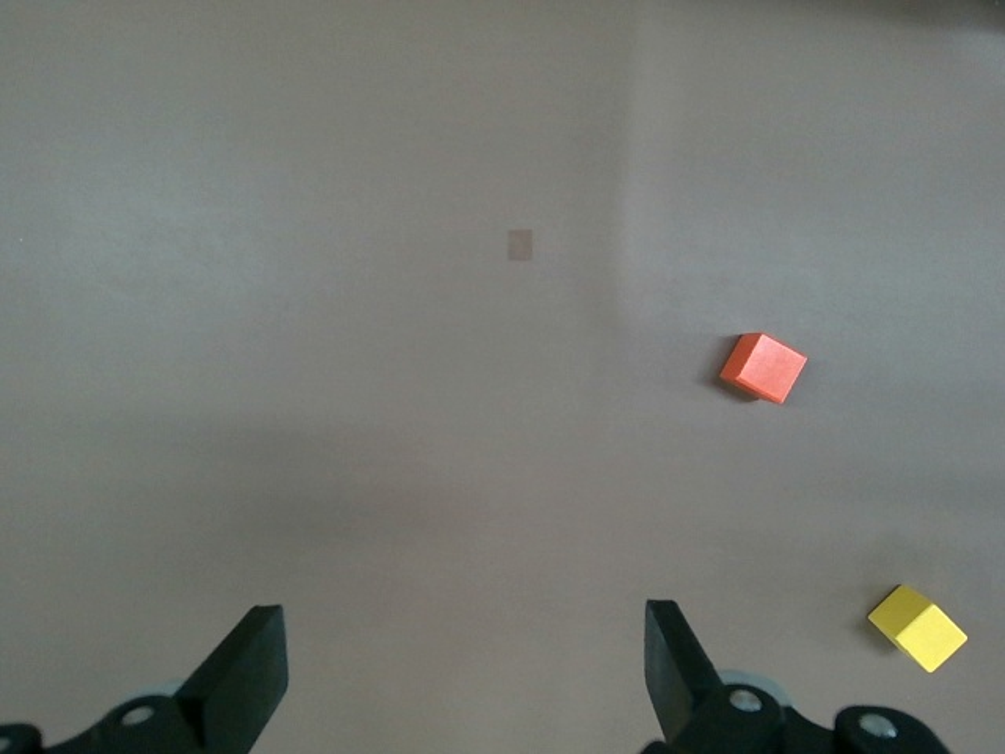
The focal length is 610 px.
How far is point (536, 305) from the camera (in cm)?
58.9
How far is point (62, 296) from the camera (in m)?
0.591
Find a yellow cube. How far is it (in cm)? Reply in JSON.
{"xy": [919, 629], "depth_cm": 56.3}
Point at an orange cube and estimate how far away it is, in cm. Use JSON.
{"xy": [763, 365], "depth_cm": 55.3}
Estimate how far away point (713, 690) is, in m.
0.114
